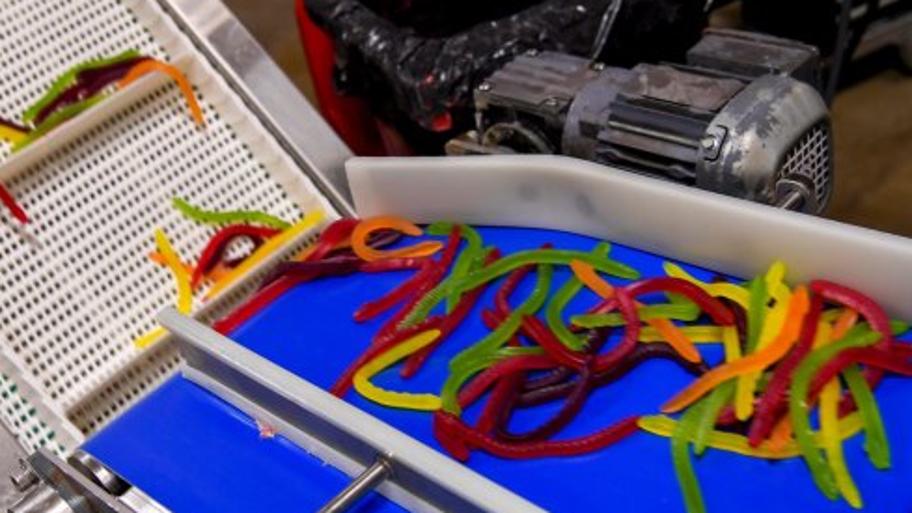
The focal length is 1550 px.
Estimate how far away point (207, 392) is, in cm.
147.5
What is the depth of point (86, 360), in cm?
167.9
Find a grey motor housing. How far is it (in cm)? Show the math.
Location: (672, 116)
Edges: (474, 101), (829, 127)
Size in the image = sqrt((829 - 474)^2 + (127 - 101)^2) = 356 px
Actual size ≈ 34.0 cm
Depth = focal length * actual size / size in the image = 1550 * 34.0 / 356 = 148.0 cm
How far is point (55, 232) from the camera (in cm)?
173.2
